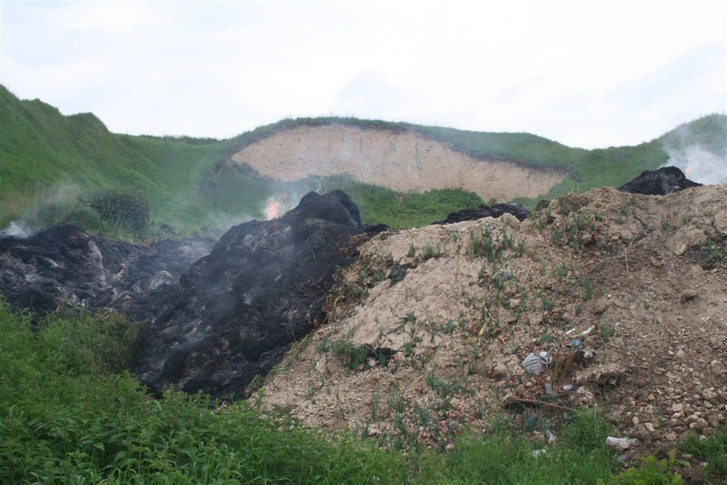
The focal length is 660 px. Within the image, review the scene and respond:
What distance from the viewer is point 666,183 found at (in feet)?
37.6

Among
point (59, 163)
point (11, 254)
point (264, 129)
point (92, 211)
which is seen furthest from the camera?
point (264, 129)

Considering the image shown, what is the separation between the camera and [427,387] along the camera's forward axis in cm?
729

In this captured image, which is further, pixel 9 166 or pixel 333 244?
pixel 9 166

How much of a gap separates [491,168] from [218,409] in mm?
22948

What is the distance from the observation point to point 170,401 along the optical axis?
5.47 meters

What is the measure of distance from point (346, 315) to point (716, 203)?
5090mm

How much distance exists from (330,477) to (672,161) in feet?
70.0

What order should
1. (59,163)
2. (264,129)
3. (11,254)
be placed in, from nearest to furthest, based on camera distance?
(11,254) < (59,163) < (264,129)

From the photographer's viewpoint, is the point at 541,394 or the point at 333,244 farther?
the point at 333,244

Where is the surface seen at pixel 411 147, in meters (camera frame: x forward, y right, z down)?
(28.39, 2.05, -4.10)

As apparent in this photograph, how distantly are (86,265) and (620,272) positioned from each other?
11.0 meters

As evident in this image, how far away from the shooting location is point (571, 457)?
5629 millimetres

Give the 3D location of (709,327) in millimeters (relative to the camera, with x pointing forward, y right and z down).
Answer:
(6770, 3552, 874)

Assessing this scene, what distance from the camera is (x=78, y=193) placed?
1917 cm

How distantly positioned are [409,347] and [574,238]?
2.78 metres

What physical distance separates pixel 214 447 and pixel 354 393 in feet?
10.0

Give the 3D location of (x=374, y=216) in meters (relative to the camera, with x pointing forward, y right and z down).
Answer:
(24.12, 0.41, -0.96)

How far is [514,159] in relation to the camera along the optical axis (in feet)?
89.9

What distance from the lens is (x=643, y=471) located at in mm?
4699

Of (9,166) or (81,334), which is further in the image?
(9,166)

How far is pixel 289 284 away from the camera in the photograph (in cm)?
1080

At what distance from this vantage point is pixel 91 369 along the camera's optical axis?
30.7 feet
